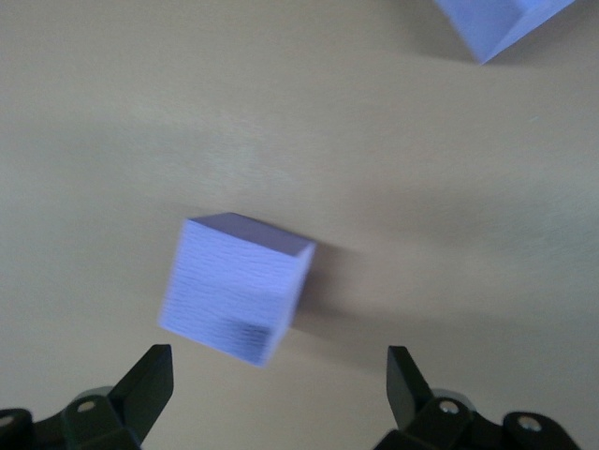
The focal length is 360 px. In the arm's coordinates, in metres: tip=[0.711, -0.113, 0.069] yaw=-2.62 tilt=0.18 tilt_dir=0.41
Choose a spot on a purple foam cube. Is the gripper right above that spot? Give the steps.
Purple foam cube: at (236, 288)
Where the gripper would land: (307, 316)
Error right in the picture ≈ -0.025 m
Error up in the picture ≈ 0.033 m
Picture right, in the arm's axes = (cos(yaw), sin(yaw)) = (cos(-2.62), sin(-2.62)) = (-0.867, -0.498)
Picture up, in the arm's axes = (-sin(yaw), cos(yaw)) = (0.498, -0.867)
Move = error right × picture right + error up × picture up = -0.025 × (-0.867, -0.498) + 0.033 × (0.498, -0.867) = (0.038, -0.016) m
Target = tip + move = (0.711, -0.113) + (0.038, -0.016) = (0.749, -0.129) m
Distance to move = √(0.038² + (-0.016)²) = 0.041 m
Lined up (within 0.02 m)? 0.041 ≥ 0.02, so no
